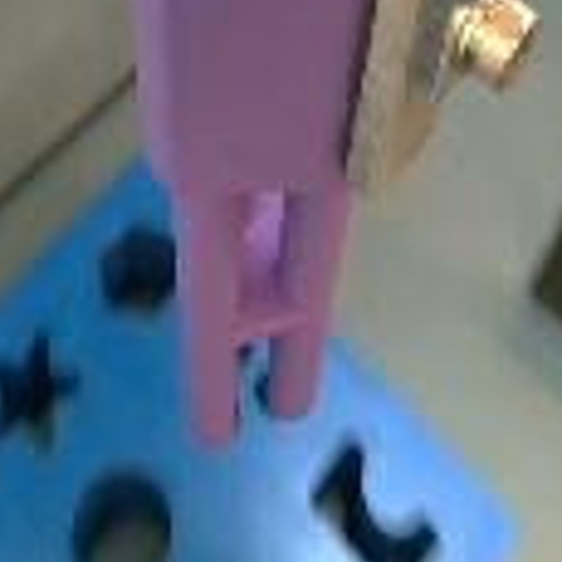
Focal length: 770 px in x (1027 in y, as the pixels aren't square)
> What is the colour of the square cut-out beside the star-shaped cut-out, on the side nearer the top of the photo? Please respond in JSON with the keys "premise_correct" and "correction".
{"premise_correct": false, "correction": "The cut-out above the star-shaped one is not square; it appears roughly hexagonal and dark."}
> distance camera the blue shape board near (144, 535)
369 millimeters or so.
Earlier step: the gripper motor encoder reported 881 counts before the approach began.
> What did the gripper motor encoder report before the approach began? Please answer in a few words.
881 counts
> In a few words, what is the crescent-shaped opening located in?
In the blue board
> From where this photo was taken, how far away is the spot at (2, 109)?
About 434 millimeters from the camera.
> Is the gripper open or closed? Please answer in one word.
Open
